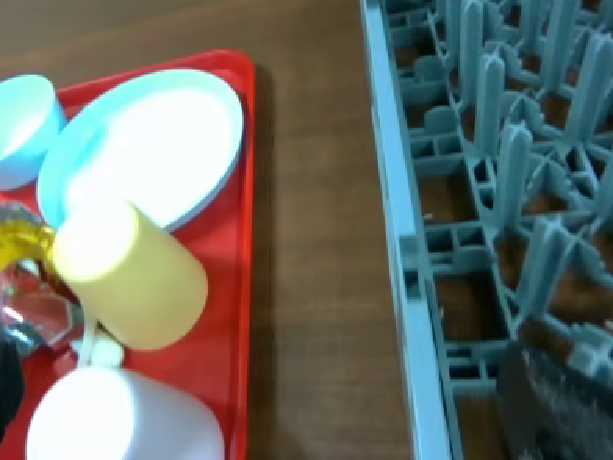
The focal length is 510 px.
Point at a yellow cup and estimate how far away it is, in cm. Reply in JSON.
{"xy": [132, 273], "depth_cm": 27.7}
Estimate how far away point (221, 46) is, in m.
0.511
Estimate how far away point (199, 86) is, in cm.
44.7
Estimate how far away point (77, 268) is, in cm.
27.3
